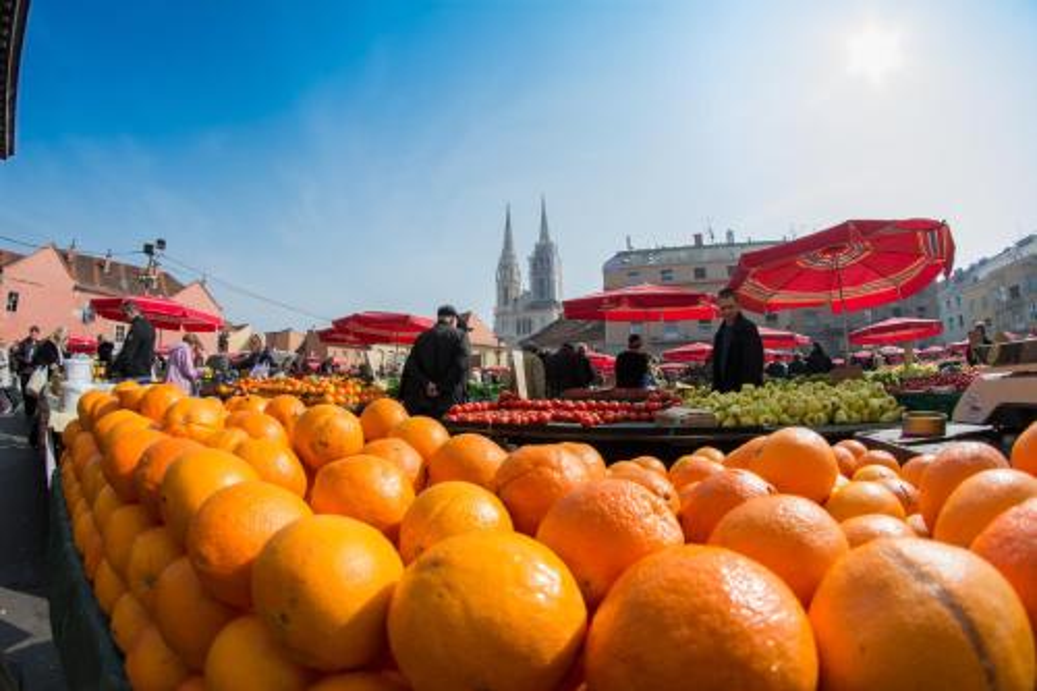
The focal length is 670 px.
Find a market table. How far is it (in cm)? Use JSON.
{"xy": [641, 436], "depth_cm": 453.3}
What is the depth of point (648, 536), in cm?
204.5
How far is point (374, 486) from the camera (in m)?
2.31
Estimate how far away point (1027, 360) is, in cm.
413.0
